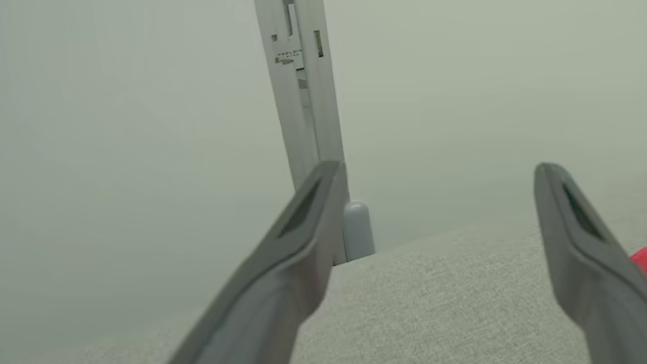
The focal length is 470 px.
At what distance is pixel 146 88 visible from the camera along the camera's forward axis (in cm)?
59.3

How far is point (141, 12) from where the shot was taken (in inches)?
21.91

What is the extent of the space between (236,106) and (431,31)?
0.281m

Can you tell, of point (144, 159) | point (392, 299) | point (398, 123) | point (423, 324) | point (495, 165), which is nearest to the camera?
point (423, 324)

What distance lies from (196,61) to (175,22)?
0.048 m

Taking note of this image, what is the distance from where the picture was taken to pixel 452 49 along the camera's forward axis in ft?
2.133

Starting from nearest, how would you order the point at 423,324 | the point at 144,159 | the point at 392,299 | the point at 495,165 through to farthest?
the point at 423,324, the point at 392,299, the point at 144,159, the point at 495,165

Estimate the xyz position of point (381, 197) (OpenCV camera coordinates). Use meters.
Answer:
(0.091, 0.025, 0.732)

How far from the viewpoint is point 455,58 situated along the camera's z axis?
0.657 meters

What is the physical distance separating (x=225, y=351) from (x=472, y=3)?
0.660 meters

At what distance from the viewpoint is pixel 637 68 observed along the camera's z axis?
73.6 cm

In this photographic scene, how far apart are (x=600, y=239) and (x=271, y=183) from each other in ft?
2.012

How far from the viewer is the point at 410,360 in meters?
0.283

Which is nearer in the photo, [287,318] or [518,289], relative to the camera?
[287,318]

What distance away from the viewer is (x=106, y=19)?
0.554m

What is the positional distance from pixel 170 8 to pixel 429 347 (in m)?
0.468

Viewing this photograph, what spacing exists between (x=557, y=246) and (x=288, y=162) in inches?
23.50

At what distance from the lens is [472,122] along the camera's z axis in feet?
2.324

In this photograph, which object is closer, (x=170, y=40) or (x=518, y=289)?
(x=518, y=289)

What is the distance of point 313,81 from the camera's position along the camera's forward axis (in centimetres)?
63.3

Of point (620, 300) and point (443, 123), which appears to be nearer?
point (620, 300)

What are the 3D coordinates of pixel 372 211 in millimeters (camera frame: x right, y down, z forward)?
(77, 45, 738)

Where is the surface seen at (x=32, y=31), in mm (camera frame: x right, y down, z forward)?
(-301, -159, 544)
